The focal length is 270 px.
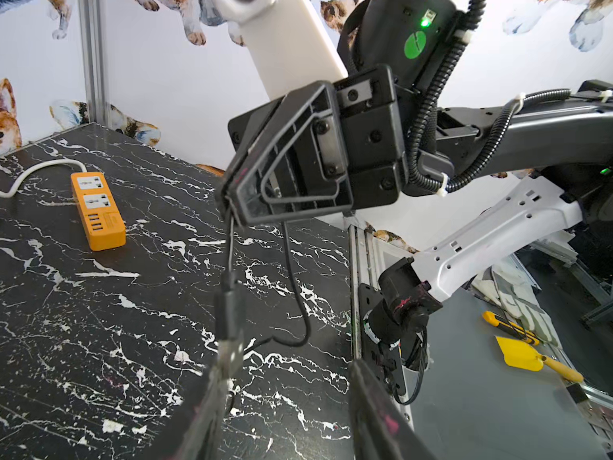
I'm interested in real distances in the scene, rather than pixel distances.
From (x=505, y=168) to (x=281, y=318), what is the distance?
0.353 meters

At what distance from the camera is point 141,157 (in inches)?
23.47

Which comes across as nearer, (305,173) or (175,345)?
(305,173)

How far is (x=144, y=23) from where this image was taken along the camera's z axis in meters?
0.543

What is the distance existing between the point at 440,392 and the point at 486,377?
5.54 inches

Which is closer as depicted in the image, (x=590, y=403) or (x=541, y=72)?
(x=541, y=72)

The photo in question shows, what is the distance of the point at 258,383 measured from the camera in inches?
14.28

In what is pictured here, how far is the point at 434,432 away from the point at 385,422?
18.16 inches

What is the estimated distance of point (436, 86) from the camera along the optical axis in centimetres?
17.5

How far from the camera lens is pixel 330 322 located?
1.589ft

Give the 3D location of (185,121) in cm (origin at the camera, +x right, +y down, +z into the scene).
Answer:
(-30.7, -25.8, 64.8)

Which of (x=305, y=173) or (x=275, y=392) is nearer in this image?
(x=305, y=173)

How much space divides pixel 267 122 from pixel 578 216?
0.391 m

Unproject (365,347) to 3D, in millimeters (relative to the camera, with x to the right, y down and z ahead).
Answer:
(98, 186, 467)

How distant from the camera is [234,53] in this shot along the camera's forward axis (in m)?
0.557

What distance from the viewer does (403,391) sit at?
1.444 feet

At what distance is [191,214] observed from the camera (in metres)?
0.533
